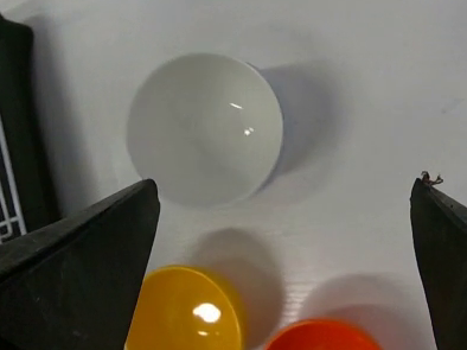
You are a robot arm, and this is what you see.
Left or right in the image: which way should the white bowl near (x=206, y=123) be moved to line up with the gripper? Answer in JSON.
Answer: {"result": "right"}
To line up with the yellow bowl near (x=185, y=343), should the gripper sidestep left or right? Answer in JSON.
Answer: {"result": "left"}
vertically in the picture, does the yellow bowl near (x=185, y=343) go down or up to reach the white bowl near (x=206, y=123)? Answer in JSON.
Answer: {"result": "up"}
